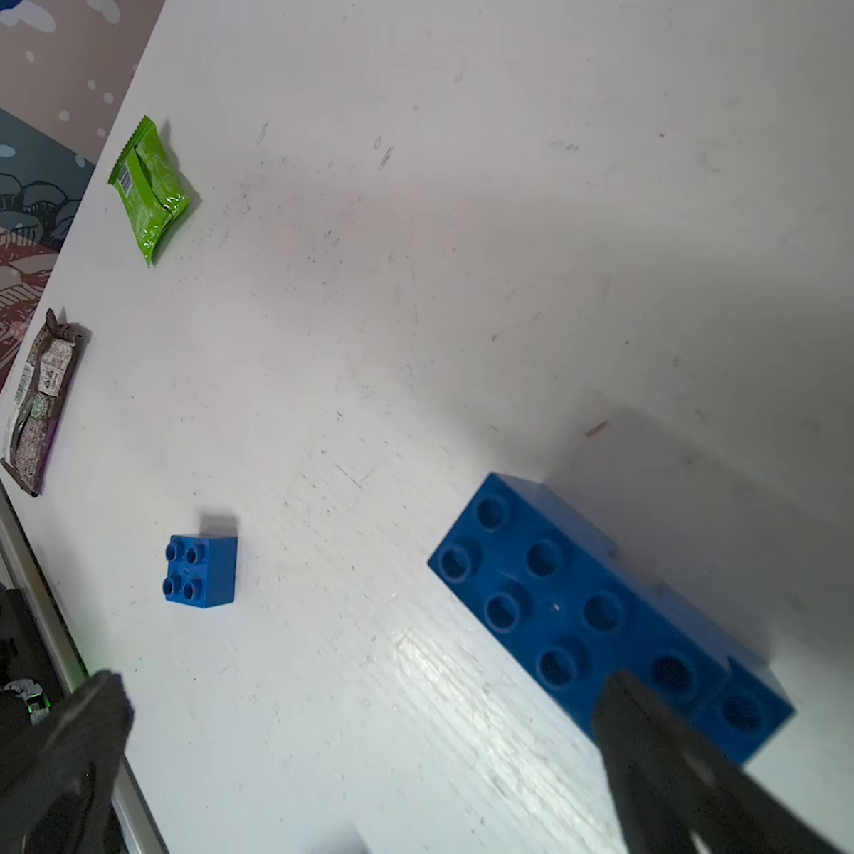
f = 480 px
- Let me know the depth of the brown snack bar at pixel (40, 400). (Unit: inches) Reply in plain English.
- Measured from the camera, the brown snack bar at pixel (40, 400) is 14.3 inches away.
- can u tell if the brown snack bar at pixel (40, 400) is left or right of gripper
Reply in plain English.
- The brown snack bar at pixel (40, 400) lies to the gripper's left.
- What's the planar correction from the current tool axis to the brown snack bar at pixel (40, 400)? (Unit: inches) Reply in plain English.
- In the end effector's frame, pointing the fingers straight at the brown snack bar at pixel (40, 400) calls for a shift of 9.7 inches to the left and 2.4 inches down.
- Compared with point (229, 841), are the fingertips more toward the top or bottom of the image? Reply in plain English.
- The fingertips are nearer the top of the image than point (229, 841).
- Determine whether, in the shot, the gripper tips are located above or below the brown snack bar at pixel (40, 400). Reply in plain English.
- In the shot, the gripper tips are below the brown snack bar at pixel (40, 400).
